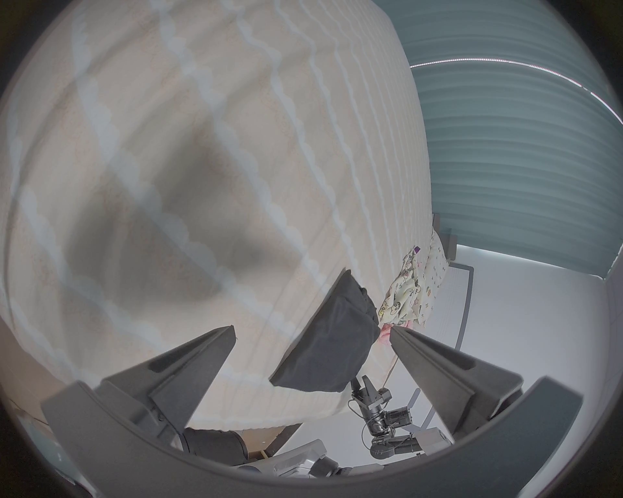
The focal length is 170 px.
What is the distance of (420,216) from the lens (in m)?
0.743

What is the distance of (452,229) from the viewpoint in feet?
4.881

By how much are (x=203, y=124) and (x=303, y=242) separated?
0.480 feet

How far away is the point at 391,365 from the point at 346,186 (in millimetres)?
1347

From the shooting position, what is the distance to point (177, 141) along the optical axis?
0.271 ft

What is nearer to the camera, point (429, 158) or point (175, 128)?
point (175, 128)

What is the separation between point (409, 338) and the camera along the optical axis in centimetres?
6.9

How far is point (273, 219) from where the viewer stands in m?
0.155

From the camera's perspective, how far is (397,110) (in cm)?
36.9

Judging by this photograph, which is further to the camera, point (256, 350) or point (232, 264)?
point (256, 350)

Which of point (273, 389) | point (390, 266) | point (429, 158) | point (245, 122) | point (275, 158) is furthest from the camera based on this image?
point (429, 158)

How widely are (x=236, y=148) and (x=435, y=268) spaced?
1453 millimetres

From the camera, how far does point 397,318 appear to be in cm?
51.3

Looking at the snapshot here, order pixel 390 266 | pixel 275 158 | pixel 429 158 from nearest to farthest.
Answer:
1. pixel 275 158
2. pixel 390 266
3. pixel 429 158

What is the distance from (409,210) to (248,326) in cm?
61.4

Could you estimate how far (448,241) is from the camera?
1.456 meters

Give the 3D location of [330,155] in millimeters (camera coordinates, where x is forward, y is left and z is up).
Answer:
(196, -25, 120)

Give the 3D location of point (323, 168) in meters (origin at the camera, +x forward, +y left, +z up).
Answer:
(0.192, -0.015, 0.098)

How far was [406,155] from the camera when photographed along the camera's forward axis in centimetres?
45.2

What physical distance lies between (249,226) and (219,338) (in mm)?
92

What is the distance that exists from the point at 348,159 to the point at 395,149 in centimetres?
25.5

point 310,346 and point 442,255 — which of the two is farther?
point 442,255

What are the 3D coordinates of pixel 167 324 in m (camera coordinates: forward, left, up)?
(0.097, 0.109, -0.057)
